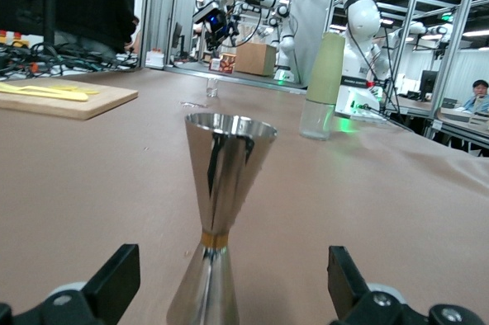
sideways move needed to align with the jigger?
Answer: left 0.1 cm
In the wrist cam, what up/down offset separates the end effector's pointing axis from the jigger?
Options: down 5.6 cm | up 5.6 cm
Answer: up 5.6 cm
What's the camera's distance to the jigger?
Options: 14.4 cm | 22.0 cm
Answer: 14.4 cm
